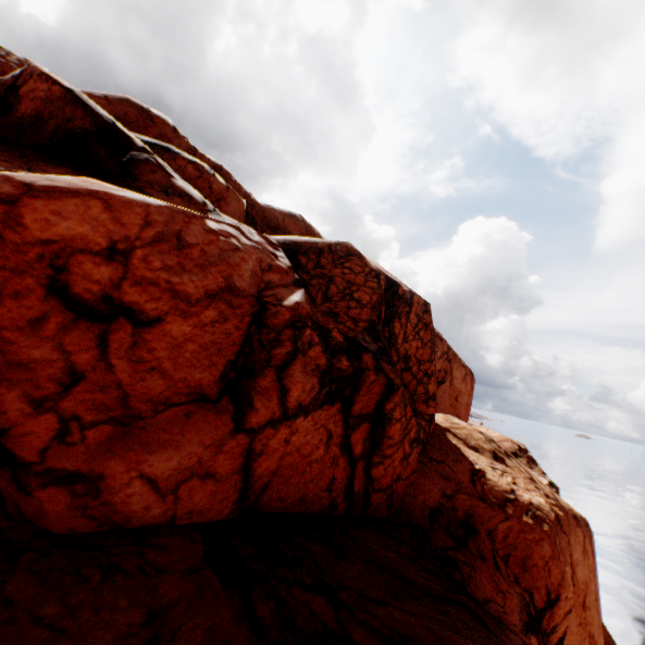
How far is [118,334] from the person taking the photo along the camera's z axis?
6331 mm

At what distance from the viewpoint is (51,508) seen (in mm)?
5232

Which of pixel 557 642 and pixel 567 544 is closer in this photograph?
pixel 557 642

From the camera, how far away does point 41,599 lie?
4252mm

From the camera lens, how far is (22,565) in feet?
15.0

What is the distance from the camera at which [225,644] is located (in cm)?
426

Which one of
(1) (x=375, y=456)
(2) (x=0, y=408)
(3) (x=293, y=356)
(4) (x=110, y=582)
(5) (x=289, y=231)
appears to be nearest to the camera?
(4) (x=110, y=582)

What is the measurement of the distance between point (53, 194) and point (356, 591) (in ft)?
25.8

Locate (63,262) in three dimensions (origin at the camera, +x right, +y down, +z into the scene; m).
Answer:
(-4.12, -0.95, 5.67)

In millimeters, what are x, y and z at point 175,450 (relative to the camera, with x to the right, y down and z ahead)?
(-2612, 2296, 6285)

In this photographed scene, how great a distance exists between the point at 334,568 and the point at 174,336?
5101 mm

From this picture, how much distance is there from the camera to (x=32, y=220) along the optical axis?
534 cm

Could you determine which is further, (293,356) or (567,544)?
(567,544)

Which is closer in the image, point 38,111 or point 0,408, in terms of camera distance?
point 0,408

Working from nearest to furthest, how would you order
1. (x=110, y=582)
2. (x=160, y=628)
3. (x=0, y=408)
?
(x=160, y=628) → (x=110, y=582) → (x=0, y=408)

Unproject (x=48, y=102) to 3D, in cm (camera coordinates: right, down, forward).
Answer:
(-1043, -837, 1359)

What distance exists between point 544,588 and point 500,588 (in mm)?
2302

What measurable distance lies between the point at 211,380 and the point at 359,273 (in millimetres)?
5912

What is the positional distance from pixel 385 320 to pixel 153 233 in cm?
777

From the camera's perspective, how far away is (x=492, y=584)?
10.3 m

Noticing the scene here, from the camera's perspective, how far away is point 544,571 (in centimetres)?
1132

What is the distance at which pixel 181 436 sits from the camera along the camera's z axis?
6.45 metres

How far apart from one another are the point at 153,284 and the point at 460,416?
3095 cm
